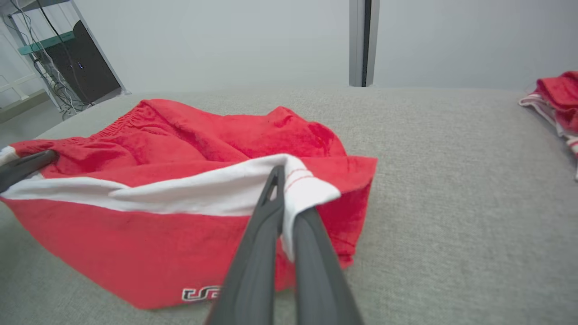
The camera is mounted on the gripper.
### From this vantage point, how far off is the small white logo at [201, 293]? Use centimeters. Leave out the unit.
12.5

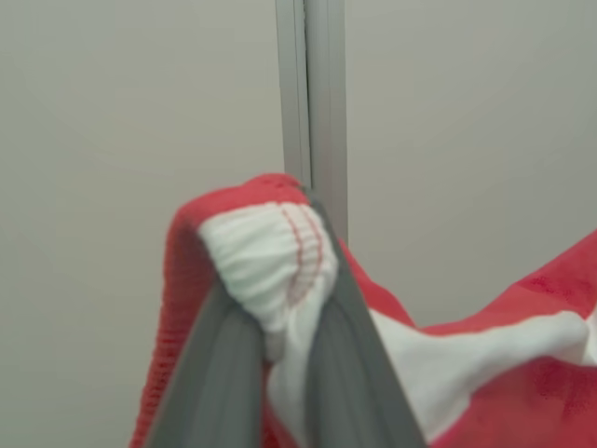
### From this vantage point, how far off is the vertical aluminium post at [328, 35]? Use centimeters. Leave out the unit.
42.9

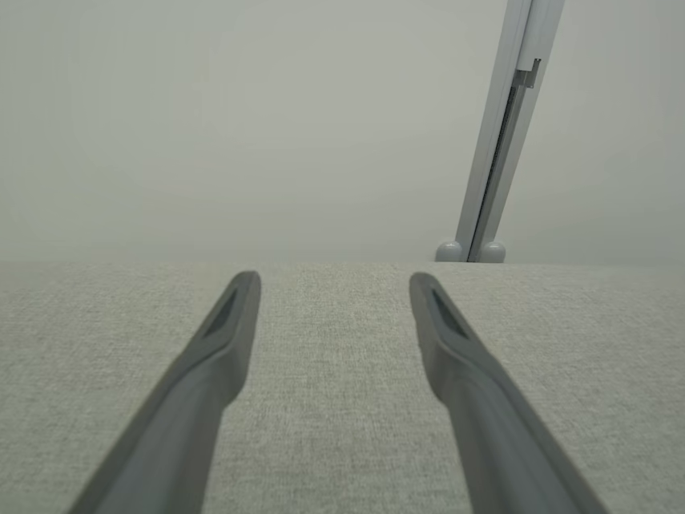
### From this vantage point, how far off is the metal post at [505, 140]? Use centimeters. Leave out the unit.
55.4

